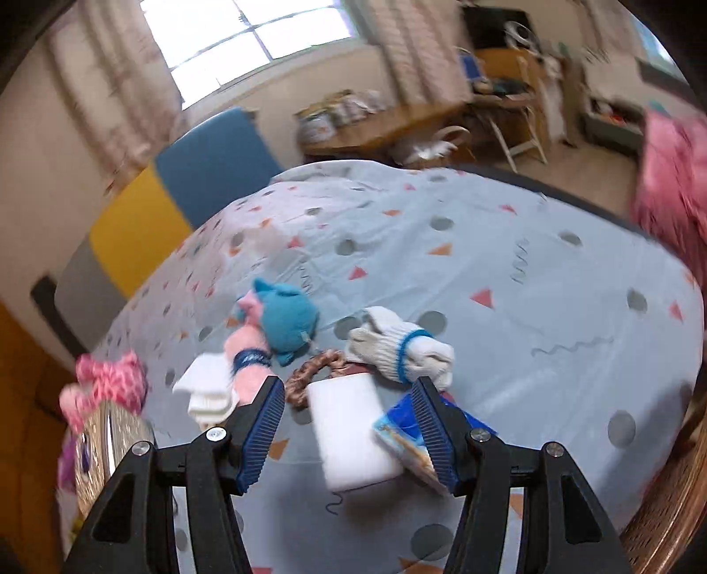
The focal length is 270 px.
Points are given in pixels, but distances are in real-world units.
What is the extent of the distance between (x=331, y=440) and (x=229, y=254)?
42.6 cm

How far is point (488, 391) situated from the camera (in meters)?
0.191

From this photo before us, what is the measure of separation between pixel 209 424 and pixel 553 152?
86.05 inches

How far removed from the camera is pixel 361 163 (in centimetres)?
59.6

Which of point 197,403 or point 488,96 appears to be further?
point 488,96

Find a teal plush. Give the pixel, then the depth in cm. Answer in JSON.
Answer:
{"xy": [287, 316], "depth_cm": 27.1}

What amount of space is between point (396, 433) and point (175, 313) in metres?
0.551

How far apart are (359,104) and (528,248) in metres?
1.174

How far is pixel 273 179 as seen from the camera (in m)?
0.773

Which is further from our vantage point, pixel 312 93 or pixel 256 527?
pixel 312 93

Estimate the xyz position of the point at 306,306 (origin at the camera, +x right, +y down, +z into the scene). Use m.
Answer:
(-0.043, -0.002, 0.282)

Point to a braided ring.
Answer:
[309,375]

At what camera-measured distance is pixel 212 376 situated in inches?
10.42

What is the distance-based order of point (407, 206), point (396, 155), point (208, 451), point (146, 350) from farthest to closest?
point (396, 155) → point (146, 350) → point (407, 206) → point (208, 451)

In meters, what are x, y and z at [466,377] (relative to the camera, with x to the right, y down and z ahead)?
(0.100, 0.059, 0.208)

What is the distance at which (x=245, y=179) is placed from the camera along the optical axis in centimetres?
80.3

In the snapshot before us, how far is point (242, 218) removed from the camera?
54.1 centimetres

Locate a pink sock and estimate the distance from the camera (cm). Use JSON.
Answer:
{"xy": [248, 353], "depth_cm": 28.8}

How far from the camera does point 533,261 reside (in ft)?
0.813

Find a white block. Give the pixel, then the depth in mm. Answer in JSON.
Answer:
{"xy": [354, 433], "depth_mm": 189}

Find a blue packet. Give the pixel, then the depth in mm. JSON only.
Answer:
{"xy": [404, 435], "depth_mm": 164}

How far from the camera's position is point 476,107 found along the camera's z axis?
3.429 feet
